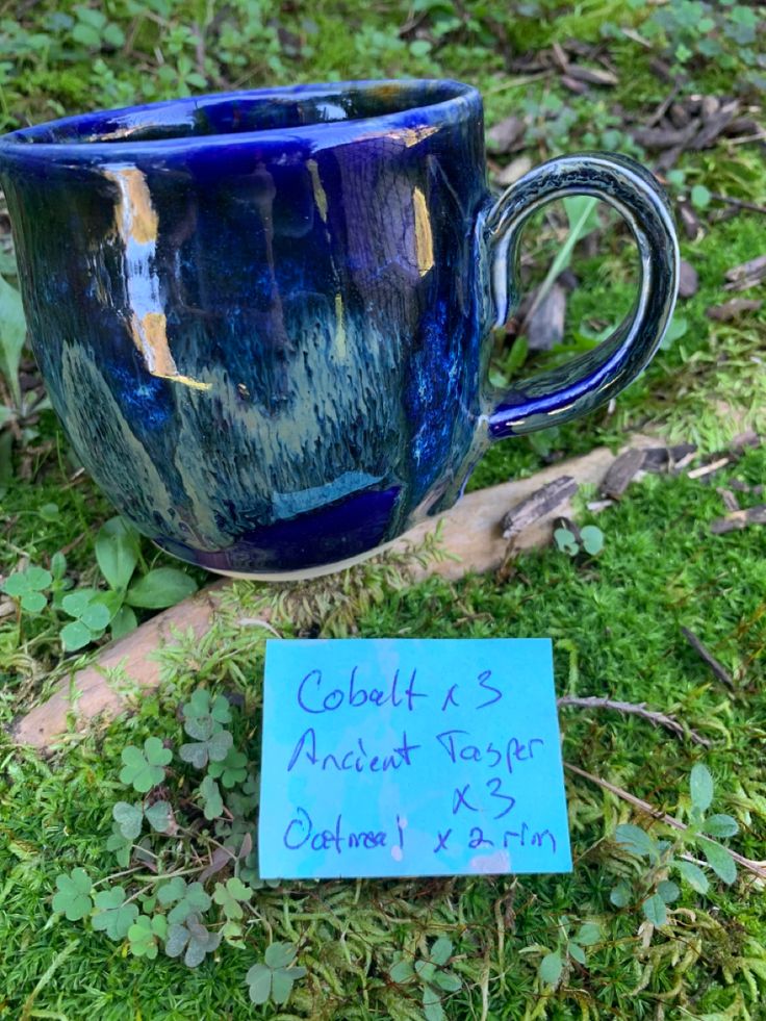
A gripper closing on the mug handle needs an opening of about 4.4 cm.
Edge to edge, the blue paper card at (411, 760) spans 7.5 cm.
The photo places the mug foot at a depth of 31.4 cm.
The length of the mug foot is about 6.2 cm.
